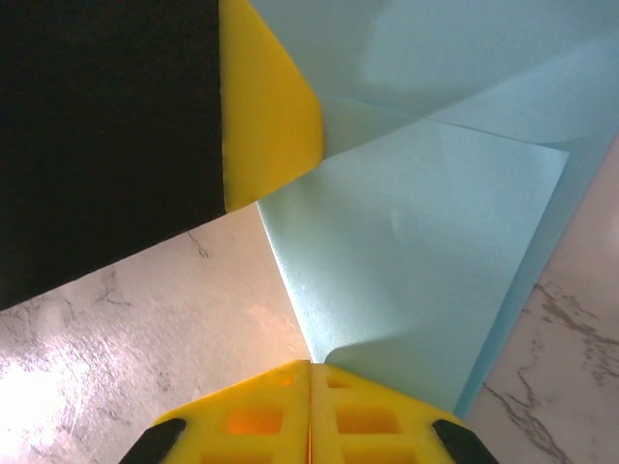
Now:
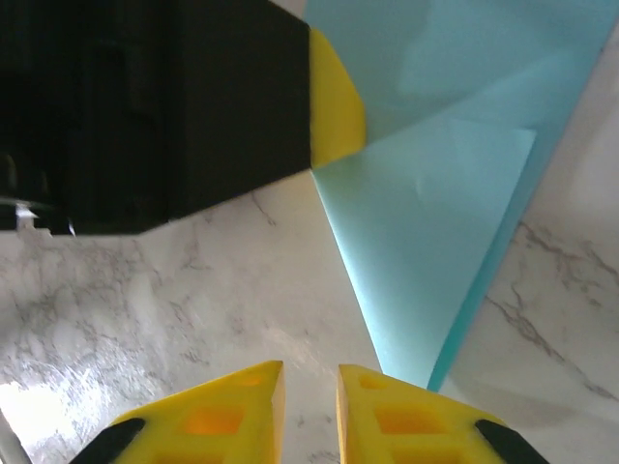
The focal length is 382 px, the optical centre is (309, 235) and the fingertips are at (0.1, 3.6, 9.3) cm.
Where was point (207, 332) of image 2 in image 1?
[128, 384]
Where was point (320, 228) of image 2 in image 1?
[264, 266]
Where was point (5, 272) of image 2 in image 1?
out of view
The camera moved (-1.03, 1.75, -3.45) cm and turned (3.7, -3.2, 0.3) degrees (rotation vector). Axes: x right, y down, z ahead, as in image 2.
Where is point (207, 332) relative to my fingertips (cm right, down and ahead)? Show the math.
Same point in image 1: (128, 384)
Lens distortion: small
Corrected for the turn = (128, 384) rotated by (-3.7, 3.2, -0.3) degrees = (150, 410)
Parallax in y = 410 - 332 = 78 px
Pixels from centre = 410 - 235 = 175 px
Depth = (focal length * move down - pixels from centre * move ahead) / parallax = (382 * 1.75 - 175 * (-3.45)) / 78 = (668.5 - (-603.75)) / 78 = 1272.25 / 78 = 16.3 cm
Right of the camera = (x - centre x) * depth / focal length = (207 - 309) * 16.3 / 382 = -4.4 cm
Down from the camera = (y - centre y) * depth / focal length = (332 - 235) * 16.3 / 382 = 4.1 cm
From the fingertips = (right, down, depth) - fingertips = (-4.4, 4.1, 16.3) - (0.1, 3.6, 9.3) = (-4.5, 0.5, 7.0) cm
Between the fingers? no
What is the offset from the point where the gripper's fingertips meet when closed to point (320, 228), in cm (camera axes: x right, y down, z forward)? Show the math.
Same point in image 1: (264, 266)
Lens distortion: small
Corrected for the turn = (264, 266) rotated by (-3.7, 3.2, -0.3) degrees = (285, 291)
Parallax in y = 291 - 228 = 63 px
Pixels from centre = 291 - 235 = 56 px
Depth = (focal length * move down - pixels from centre * move ahead) / parallax = (382 * 1.75 - 56 * (-3.45)) / 63 = (668.5 - (-193.2)) / 63 = 861.7 / 63 = 13.7 cm
Right of the camera = (x - centre x) * depth / focal length = (320 - 309) * 13.7 / 382 = 0.4 cm
Down from the camera = (y - centre y) * depth / focal length = (228 - 235) * 13.7 / 382 = -0.3 cm
From the fingertips = (right, down, depth) - fingertips = (0.4, -0.3, 13.7) - (0.1, 3.6, 9.3) = (0.3, -3.9, 4.4) cm
Between the fingers? no
